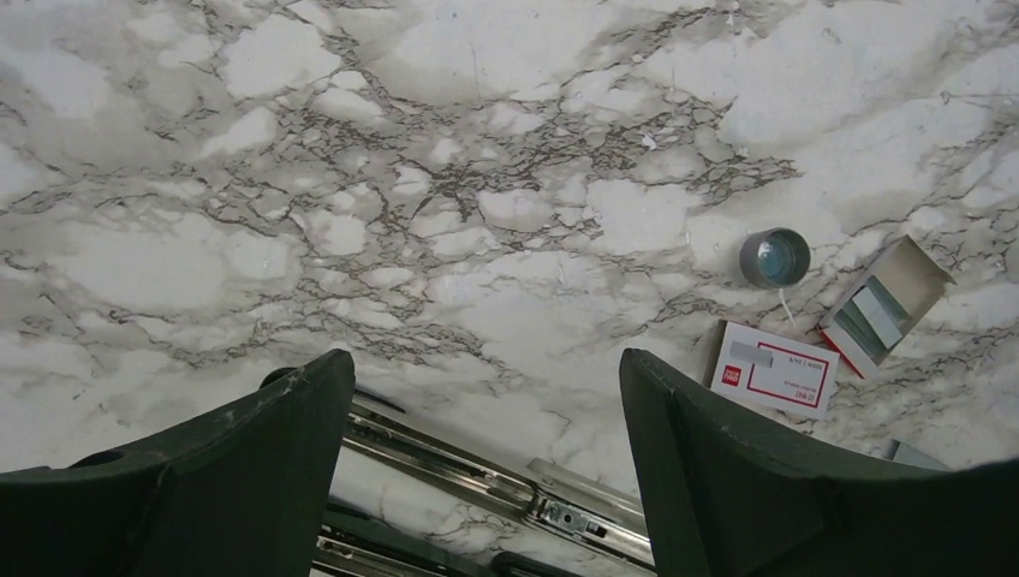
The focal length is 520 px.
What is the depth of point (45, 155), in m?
0.256
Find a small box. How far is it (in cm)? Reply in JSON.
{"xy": [773, 372], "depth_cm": 28.1}
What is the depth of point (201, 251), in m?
0.263
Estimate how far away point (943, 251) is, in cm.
30.5
